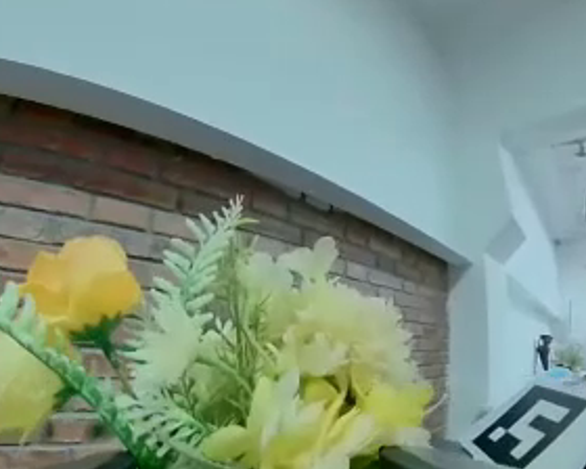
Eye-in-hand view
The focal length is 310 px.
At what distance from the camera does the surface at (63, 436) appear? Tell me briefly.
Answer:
Seen from the camera, the surface at (63, 436) lies at a depth of 39.3 centimeters.
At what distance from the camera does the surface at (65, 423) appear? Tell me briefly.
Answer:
Seen from the camera, the surface at (65, 423) lies at a depth of 40.4 centimeters.
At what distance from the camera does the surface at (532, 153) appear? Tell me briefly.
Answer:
Seen from the camera, the surface at (532, 153) lies at a depth of 303.3 centimeters.
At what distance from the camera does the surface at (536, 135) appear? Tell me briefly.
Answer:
Seen from the camera, the surface at (536, 135) lies at a depth of 157.7 centimeters.
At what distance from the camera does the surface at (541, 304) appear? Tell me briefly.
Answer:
Seen from the camera, the surface at (541, 304) lies at a depth of 290.7 centimeters.
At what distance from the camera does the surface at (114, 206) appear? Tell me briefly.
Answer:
Seen from the camera, the surface at (114, 206) lies at a depth of 57.8 centimeters.
